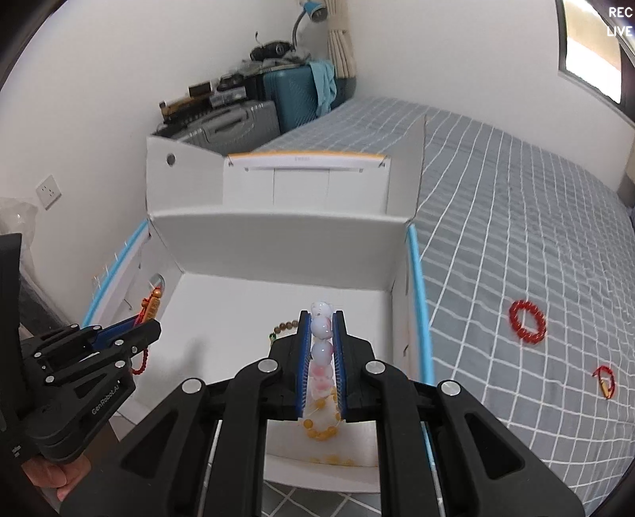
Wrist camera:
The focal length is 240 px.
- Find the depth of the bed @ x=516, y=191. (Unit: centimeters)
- 51.6cm.
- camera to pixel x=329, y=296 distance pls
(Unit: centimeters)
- 31.7cm.
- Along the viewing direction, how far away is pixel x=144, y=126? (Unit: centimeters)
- 60.5cm.
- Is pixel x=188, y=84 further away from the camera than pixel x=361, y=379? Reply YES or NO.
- YES.
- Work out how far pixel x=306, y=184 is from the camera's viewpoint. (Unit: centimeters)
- 45.8cm.
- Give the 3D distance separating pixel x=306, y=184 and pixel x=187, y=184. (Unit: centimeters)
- 22.3cm.
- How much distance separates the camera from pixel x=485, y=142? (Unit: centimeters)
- 68.7cm.
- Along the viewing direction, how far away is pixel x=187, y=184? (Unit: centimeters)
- 35.0cm.
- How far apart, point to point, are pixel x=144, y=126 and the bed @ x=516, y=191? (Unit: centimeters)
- 122.4cm.
